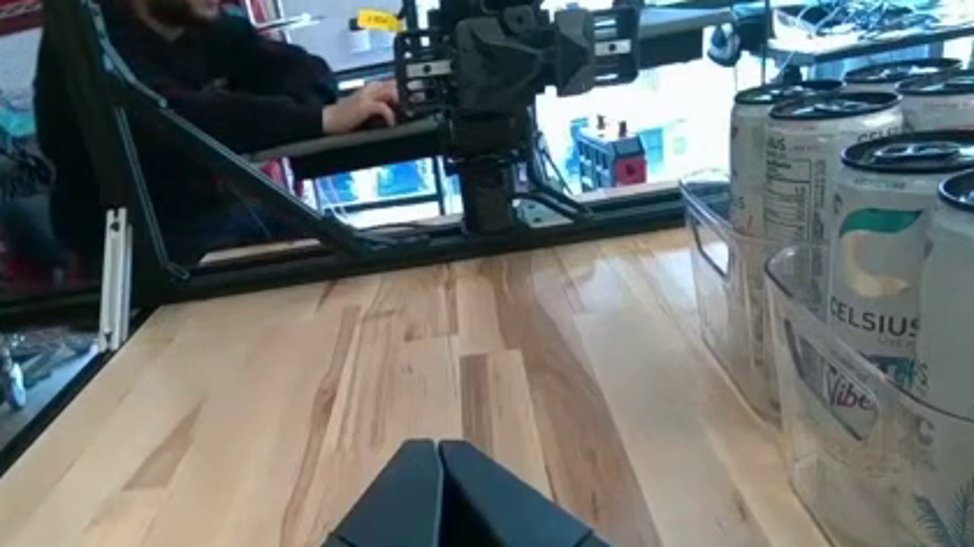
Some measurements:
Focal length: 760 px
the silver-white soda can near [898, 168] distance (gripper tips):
24.0 cm
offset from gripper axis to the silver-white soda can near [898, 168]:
17.0 cm right; 2.1 cm up
